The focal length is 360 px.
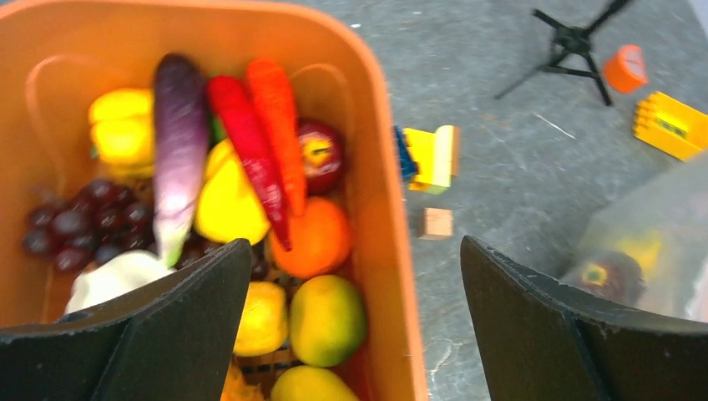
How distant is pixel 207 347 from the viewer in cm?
10.4

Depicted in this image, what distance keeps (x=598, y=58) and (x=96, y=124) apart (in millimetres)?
672

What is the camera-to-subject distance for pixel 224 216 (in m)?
0.291

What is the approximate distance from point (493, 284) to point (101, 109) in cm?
33.7

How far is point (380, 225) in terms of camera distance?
26.4cm

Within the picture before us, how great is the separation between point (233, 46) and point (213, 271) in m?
0.248

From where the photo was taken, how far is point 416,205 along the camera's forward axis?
42.9 centimetres

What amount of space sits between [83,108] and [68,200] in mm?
89

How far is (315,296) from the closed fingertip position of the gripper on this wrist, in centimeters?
15.5

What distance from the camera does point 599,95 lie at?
1.769 ft

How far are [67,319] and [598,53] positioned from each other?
0.709 m

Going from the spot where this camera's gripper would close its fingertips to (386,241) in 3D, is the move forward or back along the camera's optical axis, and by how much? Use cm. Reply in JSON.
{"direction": "forward", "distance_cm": 10.3}

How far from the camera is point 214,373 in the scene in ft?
0.358

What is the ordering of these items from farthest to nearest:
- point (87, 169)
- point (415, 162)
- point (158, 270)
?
point (415, 162)
point (87, 169)
point (158, 270)

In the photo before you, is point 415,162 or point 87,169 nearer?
point 87,169

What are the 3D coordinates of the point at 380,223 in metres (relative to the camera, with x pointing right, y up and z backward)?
(0.015, -0.016, -0.264)

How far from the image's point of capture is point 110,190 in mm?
277

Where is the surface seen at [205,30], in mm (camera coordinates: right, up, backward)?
(-120, 133, -279)

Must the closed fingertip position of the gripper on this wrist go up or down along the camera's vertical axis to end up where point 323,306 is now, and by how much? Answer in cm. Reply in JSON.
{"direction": "down", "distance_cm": 6.4}

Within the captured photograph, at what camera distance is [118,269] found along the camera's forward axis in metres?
0.257

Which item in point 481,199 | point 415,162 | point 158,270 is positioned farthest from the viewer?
point 481,199

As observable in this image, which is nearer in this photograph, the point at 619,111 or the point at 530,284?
the point at 530,284

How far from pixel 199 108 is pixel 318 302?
0.596ft

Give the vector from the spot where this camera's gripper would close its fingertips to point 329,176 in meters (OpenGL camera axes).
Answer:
(-0.025, 0.041, -0.170)

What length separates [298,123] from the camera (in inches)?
12.59

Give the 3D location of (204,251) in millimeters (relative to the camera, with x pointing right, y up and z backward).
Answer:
(-131, -42, -304)

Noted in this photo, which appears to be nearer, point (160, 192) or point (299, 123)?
point (160, 192)
